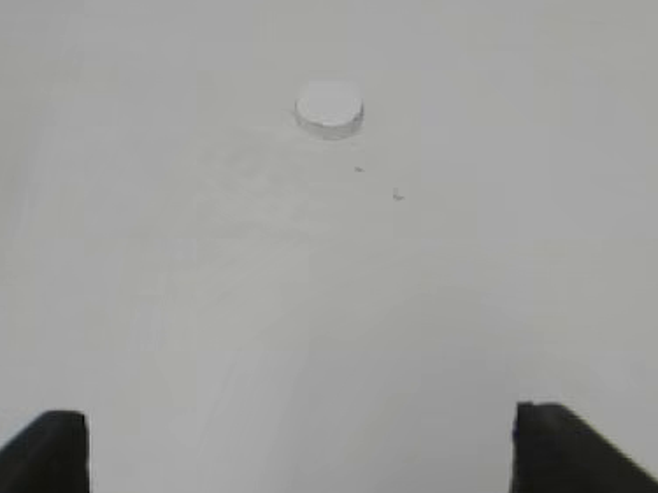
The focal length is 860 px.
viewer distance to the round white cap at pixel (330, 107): 50 centimeters
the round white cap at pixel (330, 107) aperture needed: 4 centimeters
